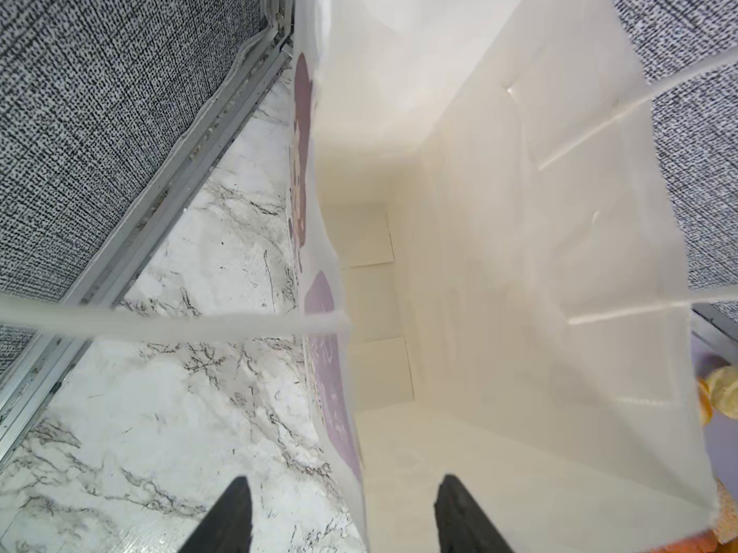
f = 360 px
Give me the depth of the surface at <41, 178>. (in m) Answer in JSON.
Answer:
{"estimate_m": 0.255}
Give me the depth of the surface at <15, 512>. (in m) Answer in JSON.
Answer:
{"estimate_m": 0.259}
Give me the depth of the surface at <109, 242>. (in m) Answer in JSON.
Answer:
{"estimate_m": 0.350}
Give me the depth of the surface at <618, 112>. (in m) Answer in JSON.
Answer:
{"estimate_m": 0.157}
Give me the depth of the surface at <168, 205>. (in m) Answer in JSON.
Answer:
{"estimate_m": 0.355}
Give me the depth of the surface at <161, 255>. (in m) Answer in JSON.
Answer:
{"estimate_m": 0.326}
